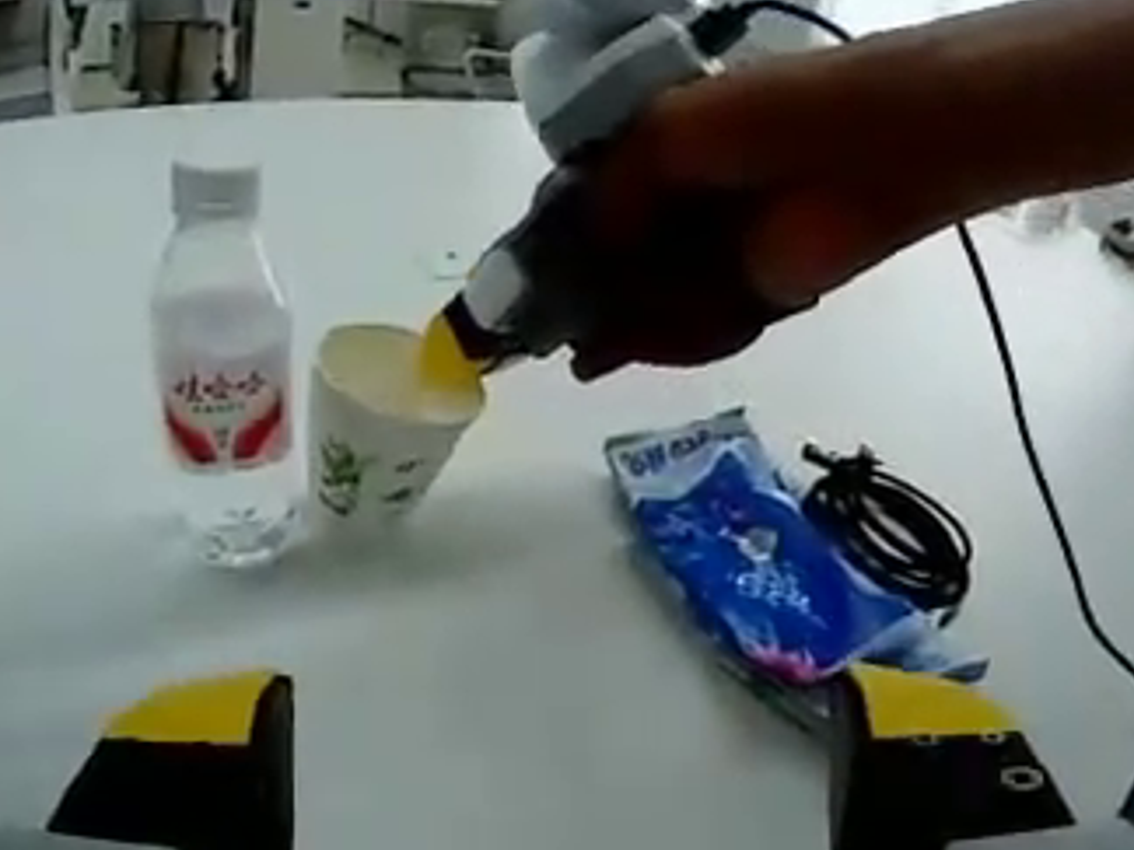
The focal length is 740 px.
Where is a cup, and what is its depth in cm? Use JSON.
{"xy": [386, 431], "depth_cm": 28.8}
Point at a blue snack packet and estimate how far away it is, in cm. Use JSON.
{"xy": [768, 589], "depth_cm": 31.3}
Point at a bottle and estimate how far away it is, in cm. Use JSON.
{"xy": [215, 295], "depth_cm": 23.3}
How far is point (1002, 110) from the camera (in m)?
0.16
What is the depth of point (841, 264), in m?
0.20
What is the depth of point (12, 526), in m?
0.28
